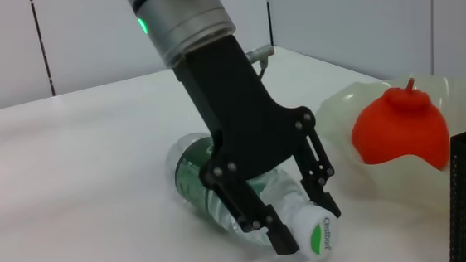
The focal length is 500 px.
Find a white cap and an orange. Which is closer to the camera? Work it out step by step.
White cap: at (318, 237), depth ~ 31.5 cm
Orange: at (401, 133), depth ~ 43.7 cm
Comparison: 31.5 < 43.7
Answer: white cap
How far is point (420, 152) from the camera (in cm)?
43.6
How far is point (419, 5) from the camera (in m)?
0.632
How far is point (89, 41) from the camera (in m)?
0.849
